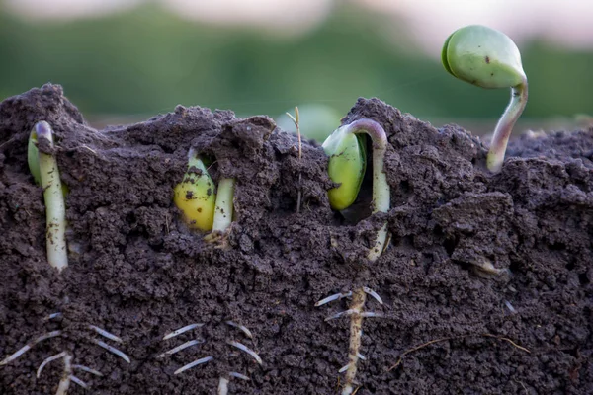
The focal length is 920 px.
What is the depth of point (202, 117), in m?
0.147
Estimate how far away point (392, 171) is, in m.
0.145
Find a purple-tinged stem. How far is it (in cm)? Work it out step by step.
Location: (506, 126)
Opposite edges: (490, 170), (526, 78)
Size in pixels = sqrt((526 - 490)^2 + (170 - 78)^2) = 99 px
Actual size ≈ 1.6 cm
Distance = focal length * actual size / size in pixels = 920 * 1.6 / 99 = 14.9 cm
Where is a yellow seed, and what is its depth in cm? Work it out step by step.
Location: (196, 196)
Opposite edges: (192, 150), (200, 229)
Size in pixels = sqrt((200 - 192)^2 + (229 - 150)^2) = 79 px
Actual size ≈ 1.2 cm
Distance = focal length * actual size / size in pixels = 920 * 1.2 / 79 = 14.0 cm
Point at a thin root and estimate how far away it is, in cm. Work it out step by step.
Location: (449, 339)
Opposite edges: (387, 368), (527, 349)
Size in pixels = sqrt((527 - 387)^2 + (368 - 349)^2) = 141 px
Actual size ≈ 2.2 cm
Distance = focal length * actual size / size in pixels = 920 * 2.2 / 141 = 14.4 cm
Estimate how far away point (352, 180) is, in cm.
14.5
